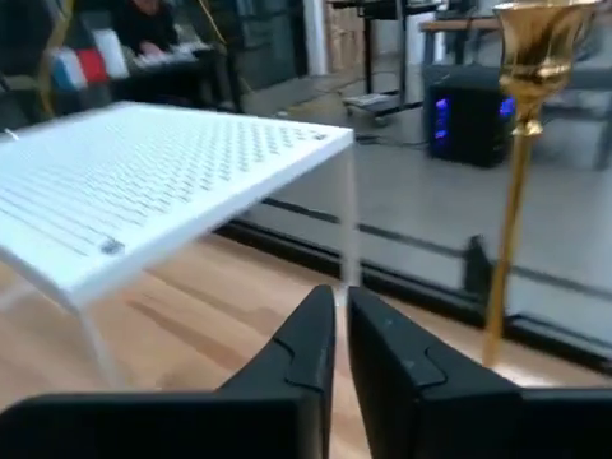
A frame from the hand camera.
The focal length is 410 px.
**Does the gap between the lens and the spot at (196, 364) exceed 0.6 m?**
no

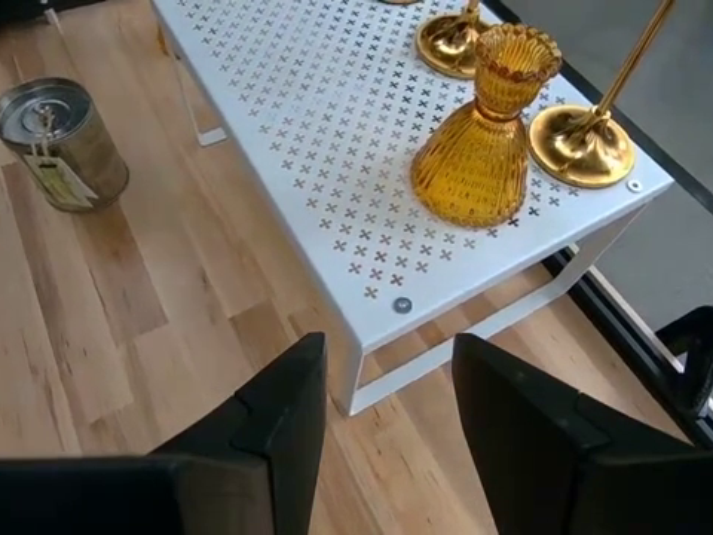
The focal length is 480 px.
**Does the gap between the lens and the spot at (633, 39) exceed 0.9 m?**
yes

